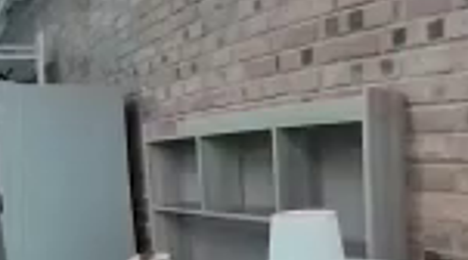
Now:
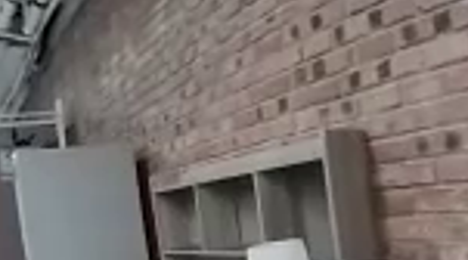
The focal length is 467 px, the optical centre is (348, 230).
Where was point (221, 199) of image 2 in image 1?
[225, 154]
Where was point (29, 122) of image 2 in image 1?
[6, 55]
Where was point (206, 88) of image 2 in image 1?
[215, 30]
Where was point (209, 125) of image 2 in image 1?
[214, 71]
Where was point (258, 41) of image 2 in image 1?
out of view
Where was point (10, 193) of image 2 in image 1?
out of view
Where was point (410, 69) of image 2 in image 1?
out of view
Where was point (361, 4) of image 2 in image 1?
out of view
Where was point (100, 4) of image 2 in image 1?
out of view
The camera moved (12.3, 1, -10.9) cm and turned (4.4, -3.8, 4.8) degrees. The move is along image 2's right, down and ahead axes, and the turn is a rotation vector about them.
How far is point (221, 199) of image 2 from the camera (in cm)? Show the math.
Match in image 1: (225, 154)
Lens distortion: small
With the camera's turn undone = (225, 154) rotated by (-4.4, 3.8, -4.8) degrees = (254, 200)
Shift in x = 254 - 221 = 33 px
Pixels from centre = 254 - 348 = -94 px
Depth = (focal length * move right - pixels from centre * move ahead) / shift = (467 * 12.3 - (-94) * (-10.9)) / 33 = (5744.1 - 1024.6) / 33 = 4719.5 / 33 = 143.0 cm
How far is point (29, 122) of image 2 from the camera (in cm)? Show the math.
Match in image 1: (6, 55)
Lens distortion: too large to triangulate
Depth by eye ≈ 273.8 cm
